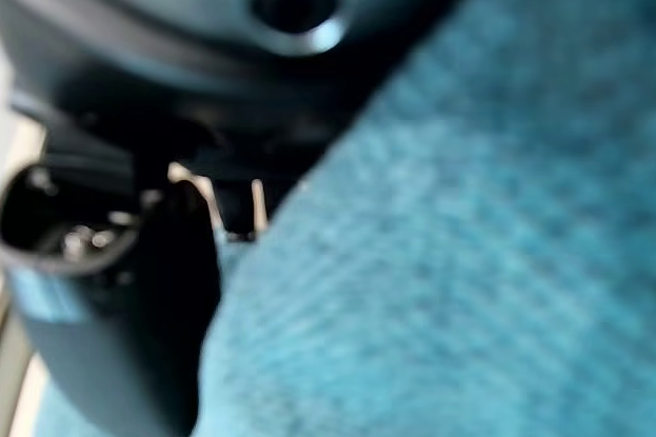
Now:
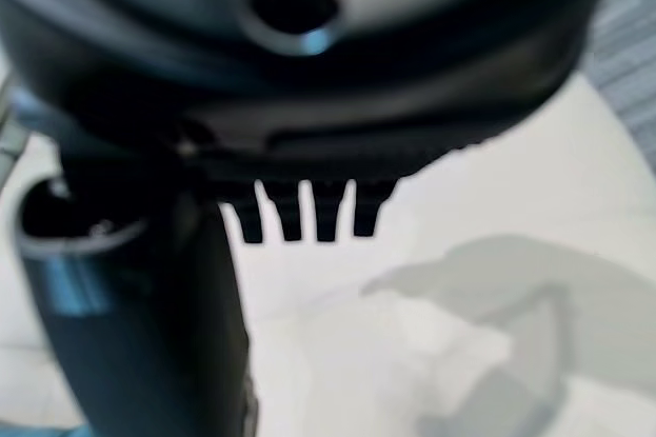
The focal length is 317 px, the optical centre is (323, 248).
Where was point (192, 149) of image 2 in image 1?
on the gripper
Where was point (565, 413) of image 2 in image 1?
out of view
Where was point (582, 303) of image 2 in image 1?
out of view
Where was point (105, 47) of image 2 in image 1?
on the gripper
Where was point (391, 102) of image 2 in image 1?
moved
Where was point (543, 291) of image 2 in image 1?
out of view
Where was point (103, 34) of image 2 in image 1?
on the gripper
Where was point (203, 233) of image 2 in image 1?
on the gripper
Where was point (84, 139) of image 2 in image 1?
on the gripper
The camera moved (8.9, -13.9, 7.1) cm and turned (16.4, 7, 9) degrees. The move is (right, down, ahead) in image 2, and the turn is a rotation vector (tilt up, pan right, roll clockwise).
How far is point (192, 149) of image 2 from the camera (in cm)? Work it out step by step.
Match in image 1: it moves with the camera, so can't triangulate
Estimated depth ≈ 5.7 cm
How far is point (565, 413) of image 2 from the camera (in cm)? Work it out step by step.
Match in image 1: out of view, so can't triangulate
Estimated depth ≈ 17.6 cm
